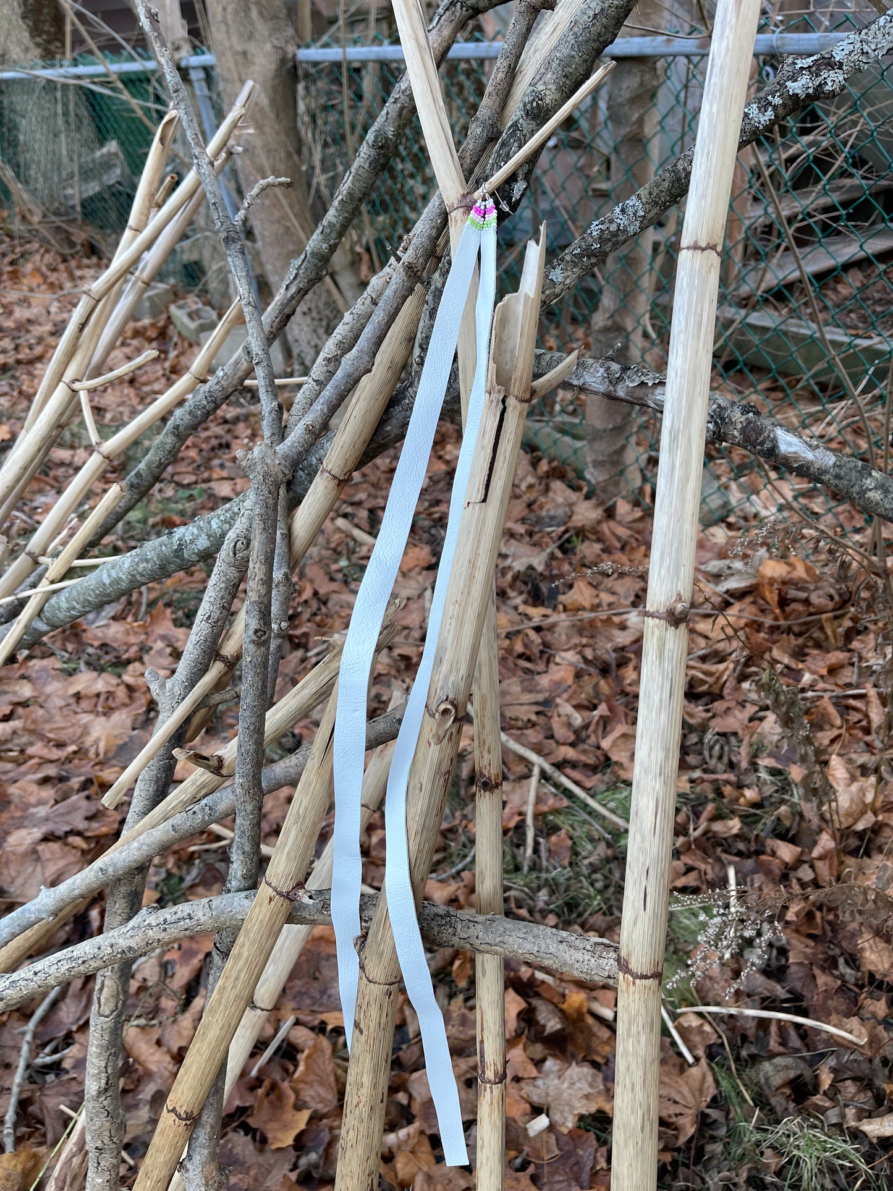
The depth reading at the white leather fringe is 671 mm.
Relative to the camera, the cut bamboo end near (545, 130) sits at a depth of 666 mm.
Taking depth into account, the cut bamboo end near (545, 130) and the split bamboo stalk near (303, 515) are 351 mm apart.
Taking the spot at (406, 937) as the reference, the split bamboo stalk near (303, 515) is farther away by 164 mm.
